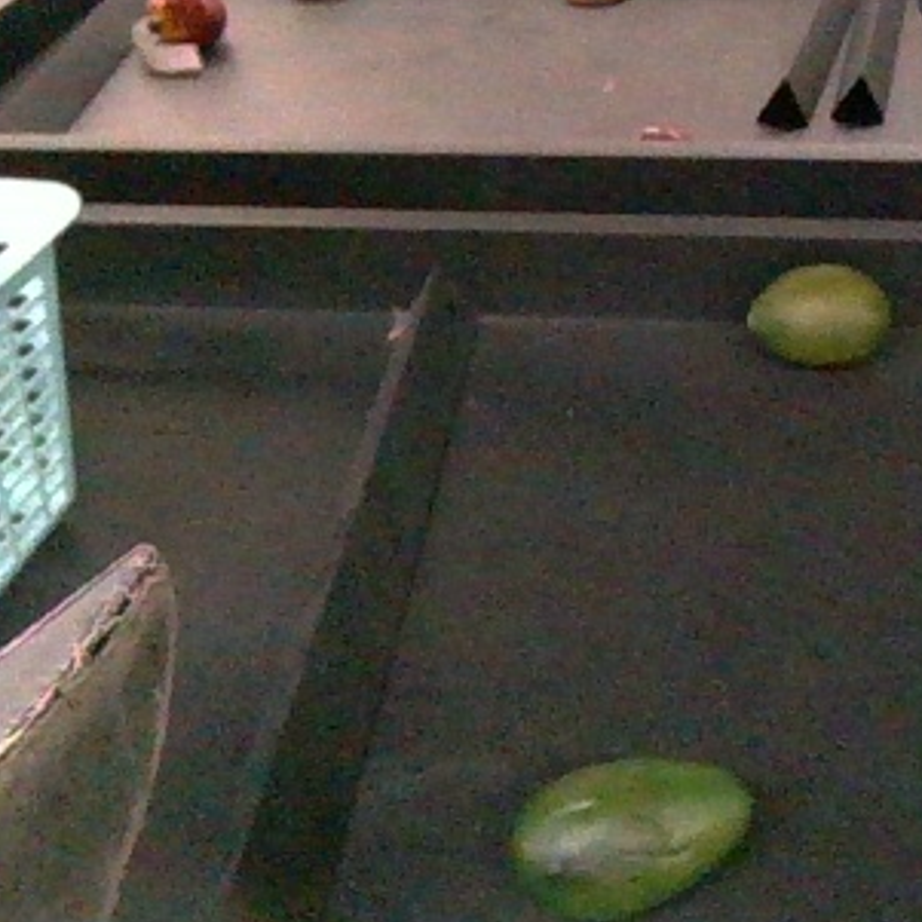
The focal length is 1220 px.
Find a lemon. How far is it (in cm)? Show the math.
Location: (822, 313)
Edges: (748, 315), (889, 315)
Apparent size = 889 - 748 = 141 px
Actual size ≈ 9.1 cm
Depth = focal length · actual size / apparent size = 1220 · 9.1 / 141 = 78.7 cm
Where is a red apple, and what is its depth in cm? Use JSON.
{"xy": [188, 13], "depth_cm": 118.5}
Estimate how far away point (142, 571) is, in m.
0.091
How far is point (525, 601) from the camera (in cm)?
64.3
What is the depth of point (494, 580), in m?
0.656
